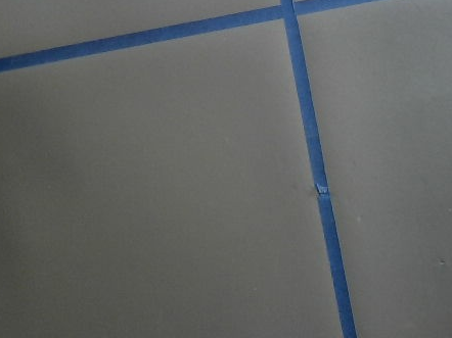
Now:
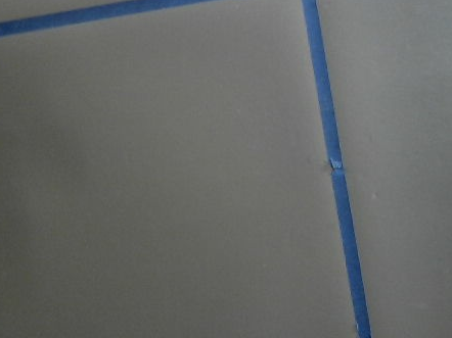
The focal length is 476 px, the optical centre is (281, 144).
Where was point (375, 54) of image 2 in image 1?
[357, 82]
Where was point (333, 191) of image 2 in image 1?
[320, 214]
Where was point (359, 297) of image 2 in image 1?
[347, 318]
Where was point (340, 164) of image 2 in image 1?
[325, 189]
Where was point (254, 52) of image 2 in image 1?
[240, 82]
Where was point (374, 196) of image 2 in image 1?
[360, 219]
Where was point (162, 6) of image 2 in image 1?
[151, 40]
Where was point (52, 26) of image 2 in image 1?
[47, 60]
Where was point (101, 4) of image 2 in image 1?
[94, 39]
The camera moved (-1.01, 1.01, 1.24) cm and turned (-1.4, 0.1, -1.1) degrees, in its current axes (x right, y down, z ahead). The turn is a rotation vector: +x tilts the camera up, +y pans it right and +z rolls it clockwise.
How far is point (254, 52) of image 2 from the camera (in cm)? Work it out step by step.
Same point in image 1: (240, 82)
Lens distortion: small
Without the rotation = (240, 82) rotated by (1.4, -0.1, 1.1) degrees = (240, 69)
Parallax in y = 69 - 52 = 17 px
Pixels from centre = 69 - 144 = -75 px
Depth = (focal length * move down - pixels from centre * move ahead) / parallax = (476 * 1.01 - (-75) * 1.24) / 17 = (480.76 - (-93)) / 17 = 573.76 / 17 = 33.8 cm
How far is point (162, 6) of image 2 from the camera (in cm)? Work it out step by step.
Same point in image 1: (151, 40)
Lens distortion: small
Without the rotation = (151, 40) rotated by (1.4, -0.1, 1.1) degrees = (152, 25)
Parallax in y = 25 - 6 = 19 px
Pixels from centre = 25 - 144 = -119 px
Depth = (focal length * move down - pixels from centre * move ahead) / parallax = (476 * 1.01 - (-119) * 1.24) / 19 = (480.76 - (-147.56)) / 19 = 628.32 / 19 = 33.1 cm
